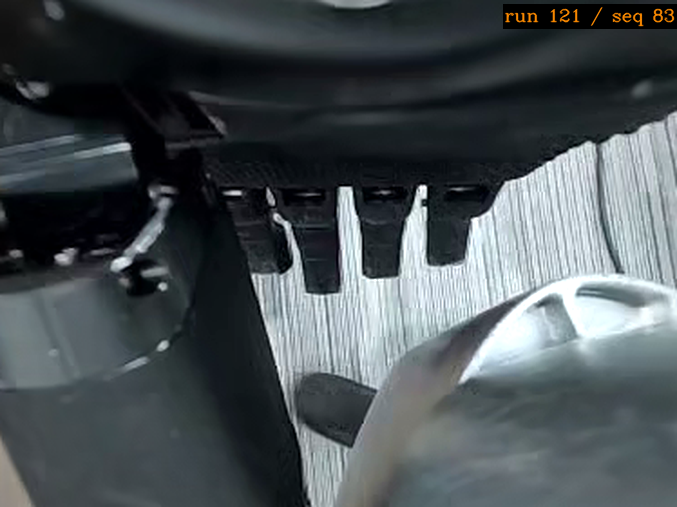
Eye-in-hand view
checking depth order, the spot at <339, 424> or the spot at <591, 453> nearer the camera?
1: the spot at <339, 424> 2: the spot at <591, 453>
2: the spot at <591, 453>
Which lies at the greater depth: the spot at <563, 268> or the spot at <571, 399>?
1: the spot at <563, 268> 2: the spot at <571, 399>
1: the spot at <563, 268>
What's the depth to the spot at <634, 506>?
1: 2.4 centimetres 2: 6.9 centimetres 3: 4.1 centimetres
2: 6.9 centimetres
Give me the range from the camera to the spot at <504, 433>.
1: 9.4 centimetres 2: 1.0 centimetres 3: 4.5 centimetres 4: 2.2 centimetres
1: 9.4 centimetres
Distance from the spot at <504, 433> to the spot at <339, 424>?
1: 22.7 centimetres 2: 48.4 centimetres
2: 48.4 centimetres
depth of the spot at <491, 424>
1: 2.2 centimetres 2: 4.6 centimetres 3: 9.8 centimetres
3: 9.8 centimetres
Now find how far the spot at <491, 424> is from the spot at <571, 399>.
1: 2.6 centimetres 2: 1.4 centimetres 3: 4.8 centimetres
2: 1.4 centimetres
